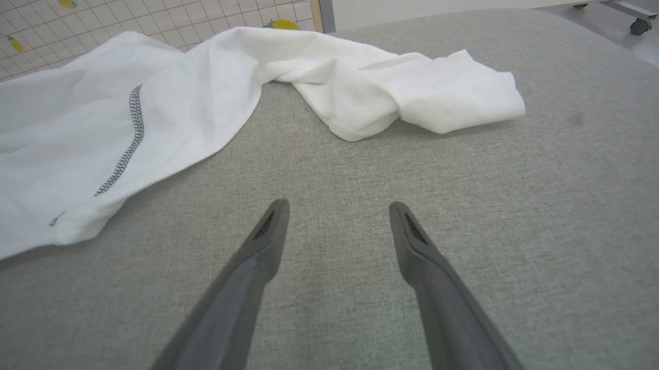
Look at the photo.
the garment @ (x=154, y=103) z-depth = 20 centimeters
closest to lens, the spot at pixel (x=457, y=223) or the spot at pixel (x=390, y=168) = the spot at pixel (x=457, y=223)
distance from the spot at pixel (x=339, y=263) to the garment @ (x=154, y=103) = 19 centimeters
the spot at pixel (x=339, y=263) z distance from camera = 12 centimeters
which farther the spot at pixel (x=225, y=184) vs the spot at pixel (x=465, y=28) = the spot at pixel (x=465, y=28)
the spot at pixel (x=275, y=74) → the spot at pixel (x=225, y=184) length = 12 centimeters
